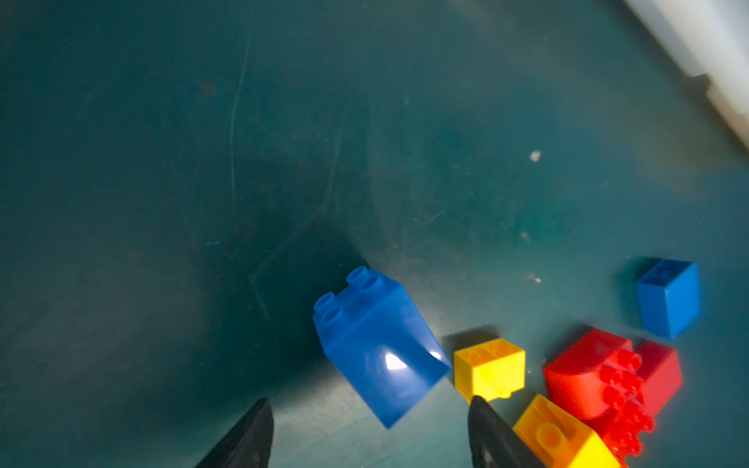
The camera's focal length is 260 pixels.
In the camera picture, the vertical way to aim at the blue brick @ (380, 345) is up.
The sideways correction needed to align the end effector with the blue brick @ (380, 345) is 3 millimeters to the right.
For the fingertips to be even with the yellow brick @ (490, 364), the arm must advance 23 millimeters.
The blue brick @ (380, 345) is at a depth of 84 millimeters.
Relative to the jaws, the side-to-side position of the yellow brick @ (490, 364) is 56 millimeters to the right.
